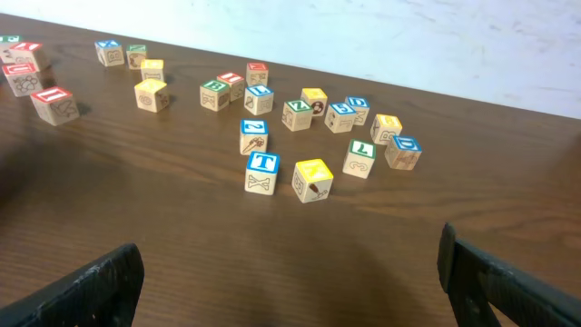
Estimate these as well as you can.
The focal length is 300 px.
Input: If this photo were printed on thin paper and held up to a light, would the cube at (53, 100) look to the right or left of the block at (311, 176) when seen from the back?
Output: right
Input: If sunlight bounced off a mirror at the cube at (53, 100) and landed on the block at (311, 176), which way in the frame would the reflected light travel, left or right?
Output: right
